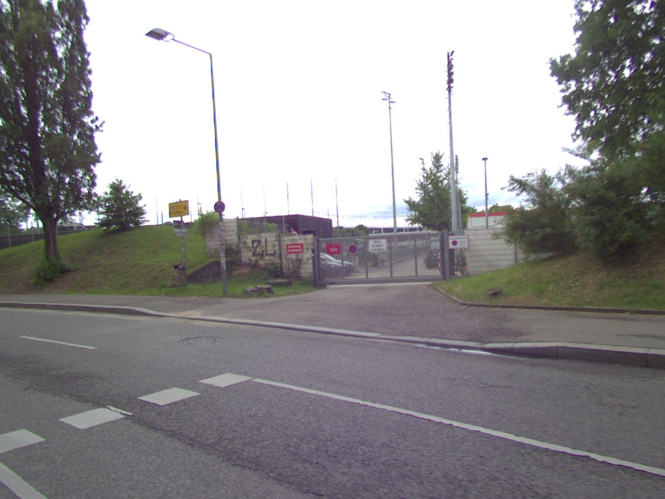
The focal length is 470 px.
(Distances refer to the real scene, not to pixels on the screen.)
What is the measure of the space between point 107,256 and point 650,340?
26.2 meters

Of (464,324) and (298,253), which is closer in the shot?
(464,324)

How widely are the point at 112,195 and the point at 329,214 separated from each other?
68.1 feet

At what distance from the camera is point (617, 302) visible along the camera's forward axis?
8999 millimetres

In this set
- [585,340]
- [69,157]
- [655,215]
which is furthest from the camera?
[69,157]

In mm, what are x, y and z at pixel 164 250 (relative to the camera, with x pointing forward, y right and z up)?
(24924, -8849, -84)

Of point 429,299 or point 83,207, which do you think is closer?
point 429,299

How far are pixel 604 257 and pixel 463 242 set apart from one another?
7.74 meters

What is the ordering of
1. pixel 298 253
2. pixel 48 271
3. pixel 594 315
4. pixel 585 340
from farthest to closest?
pixel 48 271, pixel 298 253, pixel 594 315, pixel 585 340

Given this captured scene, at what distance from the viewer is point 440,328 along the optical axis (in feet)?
27.8

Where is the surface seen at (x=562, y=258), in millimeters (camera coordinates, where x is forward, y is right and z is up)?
(11827, 5837, -220)

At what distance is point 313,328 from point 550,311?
4685 millimetres

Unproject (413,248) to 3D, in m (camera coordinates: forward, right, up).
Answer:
(18.77, 3.24, 0.05)

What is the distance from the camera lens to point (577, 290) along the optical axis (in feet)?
32.8

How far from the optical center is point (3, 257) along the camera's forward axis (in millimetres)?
34178

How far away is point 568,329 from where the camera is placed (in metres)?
7.28

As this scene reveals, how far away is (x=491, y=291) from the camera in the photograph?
1113 centimetres

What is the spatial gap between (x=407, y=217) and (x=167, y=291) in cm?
5629

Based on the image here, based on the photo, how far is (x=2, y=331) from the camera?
1031cm

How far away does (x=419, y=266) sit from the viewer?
18.7 metres

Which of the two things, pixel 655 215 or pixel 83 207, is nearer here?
pixel 655 215

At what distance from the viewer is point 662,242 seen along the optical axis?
10381mm

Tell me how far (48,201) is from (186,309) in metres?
15.0
